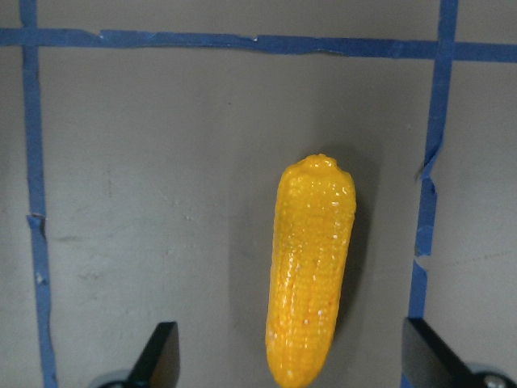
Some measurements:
Operator: Should the hand be moved left or right to match up with the corn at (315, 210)?
[A] right [B] left
Robot: [A]
Operator: Guess how far the corn is from the lens.
[A] 18.5 cm [B] 9.8 cm
Robot: [A]
Operator: How far should the fingers shift up or down, in the wrist frame, to be in line with the corn?
[A] up 4.8 cm [B] down 4.8 cm
Robot: [A]
